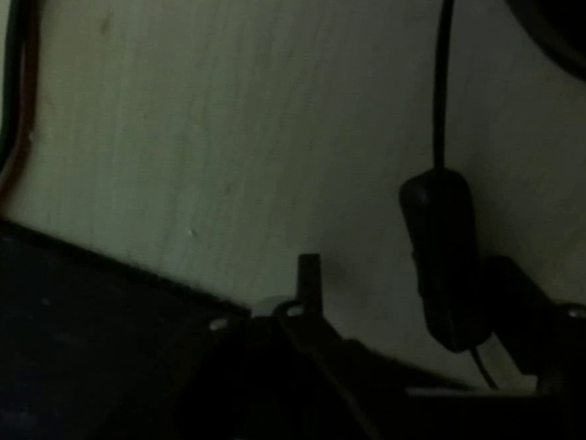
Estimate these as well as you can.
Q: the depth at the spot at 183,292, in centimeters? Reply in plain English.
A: The spot at 183,292 is at a depth of 17.8 centimeters.
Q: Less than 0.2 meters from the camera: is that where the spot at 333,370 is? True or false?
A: true
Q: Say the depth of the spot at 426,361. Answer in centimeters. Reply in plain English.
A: The distance between the lens and the spot at 426,361 is 17.8 centimeters.
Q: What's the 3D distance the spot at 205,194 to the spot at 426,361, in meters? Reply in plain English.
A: The spot at 426,361 lies at a distance from the spot at 205,194 of about 0.100 meters.
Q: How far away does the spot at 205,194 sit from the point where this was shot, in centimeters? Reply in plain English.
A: From where the picture was taken, the spot at 205,194 is about 16.4 centimeters away.
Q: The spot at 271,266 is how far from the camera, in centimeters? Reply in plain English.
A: Seen from the camera, the spot at 271,266 lies at a depth of 17.1 centimeters.
